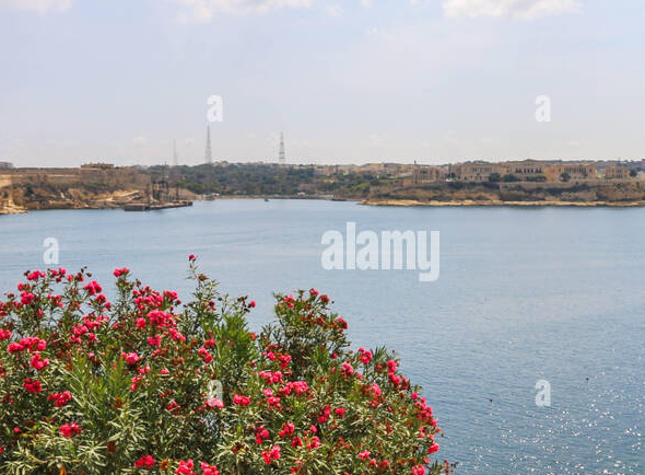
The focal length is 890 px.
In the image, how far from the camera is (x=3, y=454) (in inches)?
287

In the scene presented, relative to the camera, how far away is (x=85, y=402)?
268 inches

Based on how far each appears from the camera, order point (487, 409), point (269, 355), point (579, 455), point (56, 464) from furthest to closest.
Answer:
point (487, 409), point (579, 455), point (269, 355), point (56, 464)

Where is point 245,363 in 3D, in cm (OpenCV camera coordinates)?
(-71, 119, 830)

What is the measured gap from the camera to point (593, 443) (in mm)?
33617

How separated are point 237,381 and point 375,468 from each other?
172cm

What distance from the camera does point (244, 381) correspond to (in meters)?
7.94

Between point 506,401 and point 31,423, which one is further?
point 506,401

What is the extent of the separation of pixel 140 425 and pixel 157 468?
395 millimetres

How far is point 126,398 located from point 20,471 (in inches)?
36.3

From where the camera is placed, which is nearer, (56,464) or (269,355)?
(56,464)

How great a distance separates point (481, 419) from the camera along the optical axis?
36.5 m

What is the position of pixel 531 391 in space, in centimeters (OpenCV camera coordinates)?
(993, 730, 4113)

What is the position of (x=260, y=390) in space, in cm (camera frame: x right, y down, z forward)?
(-50, 125, 719)

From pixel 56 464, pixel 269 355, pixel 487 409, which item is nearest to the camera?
pixel 56 464

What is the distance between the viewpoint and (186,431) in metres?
7.23

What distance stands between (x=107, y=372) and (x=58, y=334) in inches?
91.6

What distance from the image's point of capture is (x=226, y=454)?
6641 mm

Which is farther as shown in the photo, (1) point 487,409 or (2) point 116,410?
(1) point 487,409

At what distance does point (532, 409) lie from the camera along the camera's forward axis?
125 ft

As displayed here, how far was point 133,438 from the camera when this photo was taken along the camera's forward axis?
6626 mm

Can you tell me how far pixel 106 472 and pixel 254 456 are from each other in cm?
107

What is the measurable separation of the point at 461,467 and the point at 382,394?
2356 centimetres
